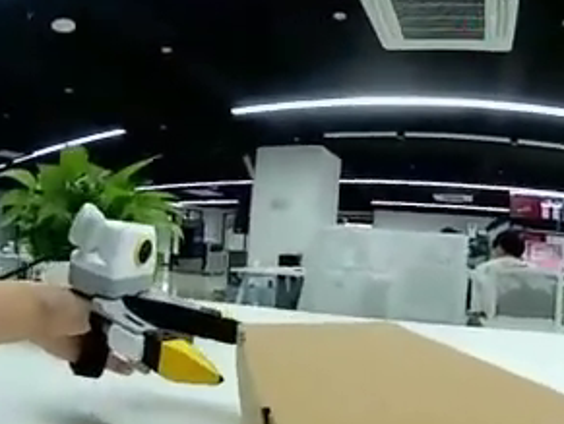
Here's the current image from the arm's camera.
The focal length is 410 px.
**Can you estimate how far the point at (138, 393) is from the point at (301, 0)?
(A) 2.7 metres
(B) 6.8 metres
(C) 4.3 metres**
(A) 2.7 metres

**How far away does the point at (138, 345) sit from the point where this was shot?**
0.3 metres.

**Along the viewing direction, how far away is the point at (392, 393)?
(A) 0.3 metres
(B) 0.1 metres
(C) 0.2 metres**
(C) 0.2 metres

